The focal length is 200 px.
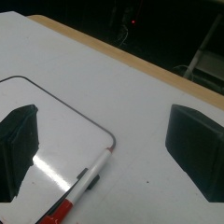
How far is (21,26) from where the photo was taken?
48.5 centimetres

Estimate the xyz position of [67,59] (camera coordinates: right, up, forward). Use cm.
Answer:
(-9.1, 10.8, 40.7)

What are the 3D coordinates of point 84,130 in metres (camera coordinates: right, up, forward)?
(-0.037, -0.024, 0.264)

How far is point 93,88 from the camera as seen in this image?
0.35 meters

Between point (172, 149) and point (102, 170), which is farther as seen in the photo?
point (102, 170)

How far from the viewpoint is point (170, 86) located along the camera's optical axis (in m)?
0.41

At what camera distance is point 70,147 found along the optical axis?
23.8cm

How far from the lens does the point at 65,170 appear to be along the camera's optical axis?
21.3 centimetres

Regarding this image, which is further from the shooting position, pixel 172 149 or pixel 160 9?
pixel 160 9

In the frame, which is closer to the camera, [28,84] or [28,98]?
[28,98]

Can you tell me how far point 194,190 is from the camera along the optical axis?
24.1 cm

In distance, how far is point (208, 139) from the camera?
0.256 ft

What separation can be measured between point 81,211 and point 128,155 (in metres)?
0.09

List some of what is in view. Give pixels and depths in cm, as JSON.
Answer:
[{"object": "marker", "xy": [85, 187], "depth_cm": 20.2}]

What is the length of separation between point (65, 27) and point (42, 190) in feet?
1.70

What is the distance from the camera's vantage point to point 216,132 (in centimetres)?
7.6

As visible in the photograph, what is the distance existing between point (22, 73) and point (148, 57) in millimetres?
1713

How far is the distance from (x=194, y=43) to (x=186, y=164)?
170.3cm
